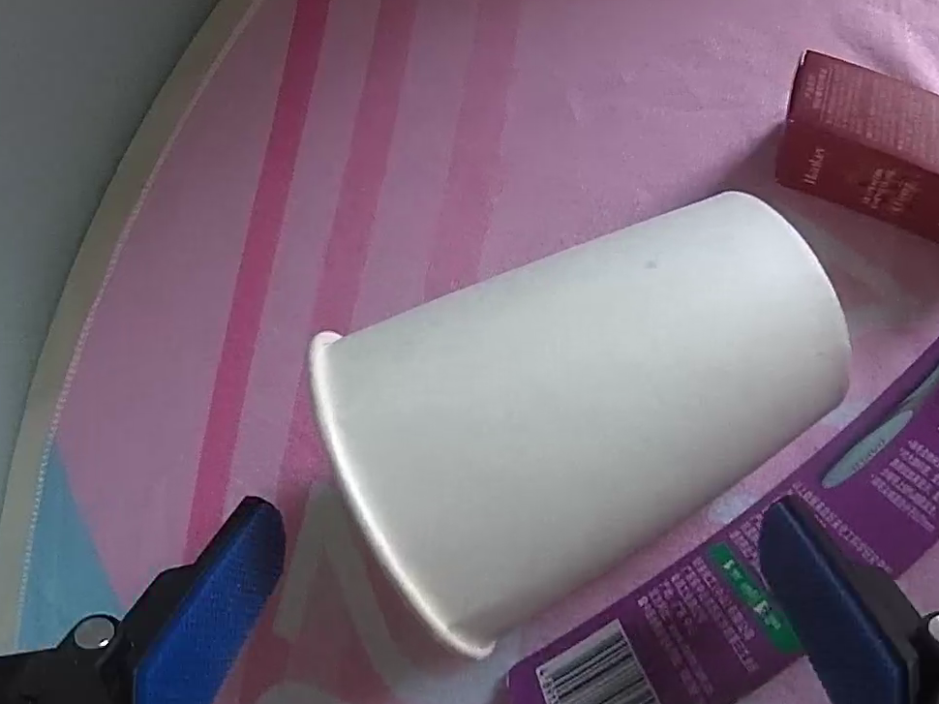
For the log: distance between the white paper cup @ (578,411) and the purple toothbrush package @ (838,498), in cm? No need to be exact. 7
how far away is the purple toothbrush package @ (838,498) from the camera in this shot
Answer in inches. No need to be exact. 5
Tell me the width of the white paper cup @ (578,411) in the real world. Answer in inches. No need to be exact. 2
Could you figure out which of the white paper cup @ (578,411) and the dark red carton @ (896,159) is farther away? dark red carton
